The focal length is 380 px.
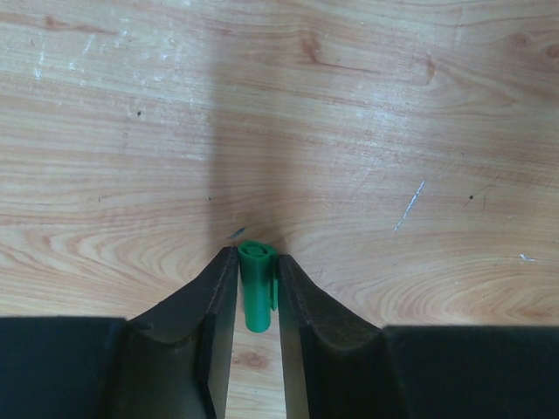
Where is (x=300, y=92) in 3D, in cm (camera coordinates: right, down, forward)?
(0.6, -3.6, 11.8)

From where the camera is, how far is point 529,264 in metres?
0.15

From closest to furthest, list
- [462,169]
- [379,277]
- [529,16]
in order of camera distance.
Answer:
[529,16]
[462,169]
[379,277]

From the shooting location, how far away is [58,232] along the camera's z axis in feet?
0.47

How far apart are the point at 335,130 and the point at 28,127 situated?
0.10m

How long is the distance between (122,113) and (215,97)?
0.102 ft

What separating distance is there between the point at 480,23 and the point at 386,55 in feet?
0.09

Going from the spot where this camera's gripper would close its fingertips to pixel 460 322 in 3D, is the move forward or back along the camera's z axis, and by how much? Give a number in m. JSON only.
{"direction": "forward", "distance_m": 0.022}

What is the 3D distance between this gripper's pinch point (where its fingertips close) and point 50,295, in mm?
94

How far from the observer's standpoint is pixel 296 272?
11.5cm

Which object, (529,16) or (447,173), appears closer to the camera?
(529,16)

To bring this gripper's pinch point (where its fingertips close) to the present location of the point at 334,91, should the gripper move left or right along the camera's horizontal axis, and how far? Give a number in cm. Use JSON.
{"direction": "right", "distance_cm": 2.6}

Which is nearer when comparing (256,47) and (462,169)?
(256,47)

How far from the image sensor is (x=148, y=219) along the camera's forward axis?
0.14 metres

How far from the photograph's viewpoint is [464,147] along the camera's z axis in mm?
129

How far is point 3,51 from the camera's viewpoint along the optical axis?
0.11 m

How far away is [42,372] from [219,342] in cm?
5.6

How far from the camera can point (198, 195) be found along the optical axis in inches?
5.34

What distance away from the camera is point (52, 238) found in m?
0.14

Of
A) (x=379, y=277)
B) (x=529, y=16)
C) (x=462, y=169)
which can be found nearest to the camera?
(x=529, y=16)

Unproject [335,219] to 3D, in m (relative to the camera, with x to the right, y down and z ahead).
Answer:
(0.021, 0.004, 0.142)

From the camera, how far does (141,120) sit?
0.12 metres

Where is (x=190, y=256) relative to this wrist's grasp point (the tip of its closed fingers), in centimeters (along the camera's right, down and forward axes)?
(-2.6, -0.1, 0.0)

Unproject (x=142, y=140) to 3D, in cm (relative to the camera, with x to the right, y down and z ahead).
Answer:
(-4.6, -2.3, 12.4)

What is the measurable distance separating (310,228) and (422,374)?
112 millimetres

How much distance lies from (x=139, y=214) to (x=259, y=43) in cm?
7.4

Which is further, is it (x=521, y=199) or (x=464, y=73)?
(x=521, y=199)
